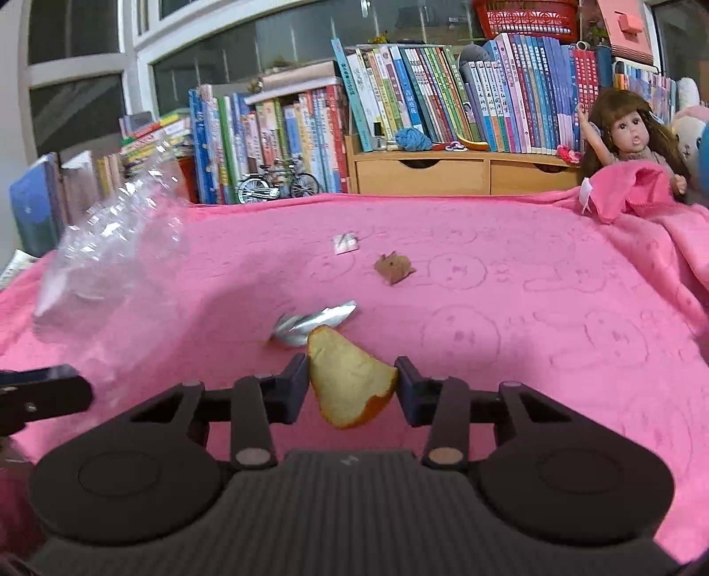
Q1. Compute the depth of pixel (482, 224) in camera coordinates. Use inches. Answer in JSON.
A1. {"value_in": 16.7}

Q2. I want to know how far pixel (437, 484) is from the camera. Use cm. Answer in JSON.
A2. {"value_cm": 4.8}

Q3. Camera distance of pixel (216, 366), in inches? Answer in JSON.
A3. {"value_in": 9.2}

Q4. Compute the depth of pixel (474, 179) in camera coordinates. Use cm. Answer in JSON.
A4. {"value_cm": 53.3}

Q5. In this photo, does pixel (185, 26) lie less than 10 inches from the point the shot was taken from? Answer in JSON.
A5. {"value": false}

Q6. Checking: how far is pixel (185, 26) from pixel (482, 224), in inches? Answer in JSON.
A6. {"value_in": 38.6}

